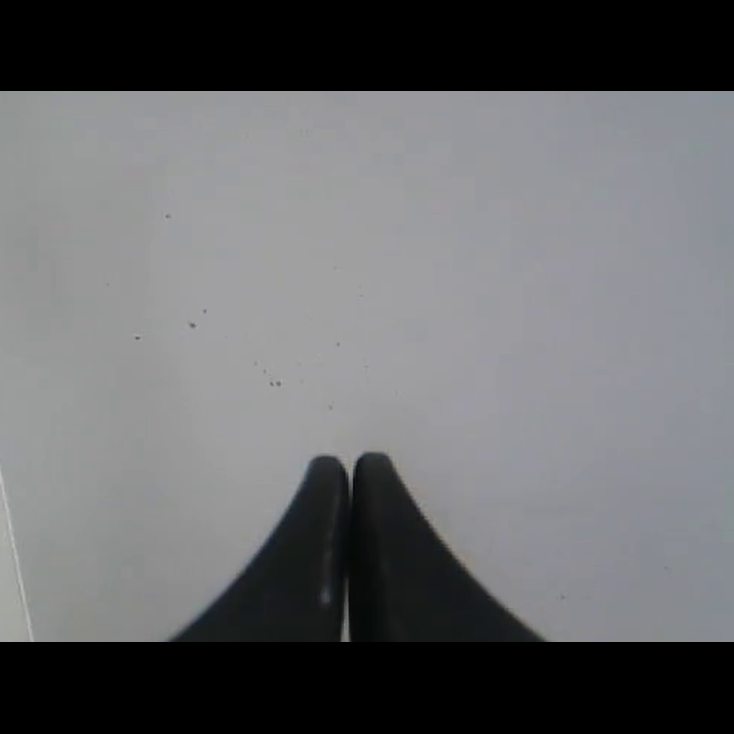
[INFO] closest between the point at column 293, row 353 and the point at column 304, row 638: point at column 304, row 638
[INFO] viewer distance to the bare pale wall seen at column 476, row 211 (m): 0.588
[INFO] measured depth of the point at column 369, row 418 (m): 0.648
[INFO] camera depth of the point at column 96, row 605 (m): 0.743
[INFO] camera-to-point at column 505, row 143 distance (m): 0.572
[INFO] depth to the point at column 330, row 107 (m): 0.594
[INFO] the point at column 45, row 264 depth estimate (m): 0.683
